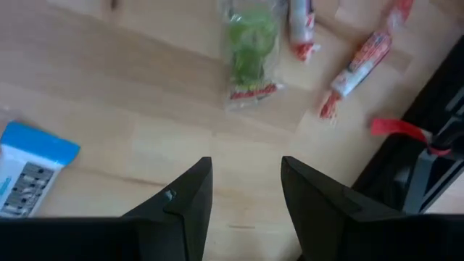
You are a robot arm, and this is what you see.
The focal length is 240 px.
**Question:** The green wrapped sweet at pixel <250, 36> is how far from the camera? No need to be exact.
**Answer:** 13 centimeters

